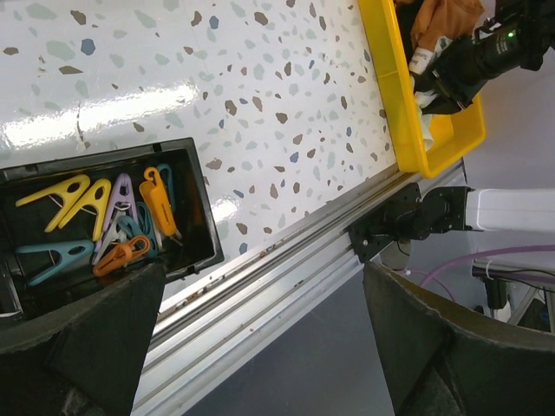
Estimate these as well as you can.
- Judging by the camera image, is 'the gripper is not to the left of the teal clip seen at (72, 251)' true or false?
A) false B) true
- B) true
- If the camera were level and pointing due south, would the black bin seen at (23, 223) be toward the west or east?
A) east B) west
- A) east
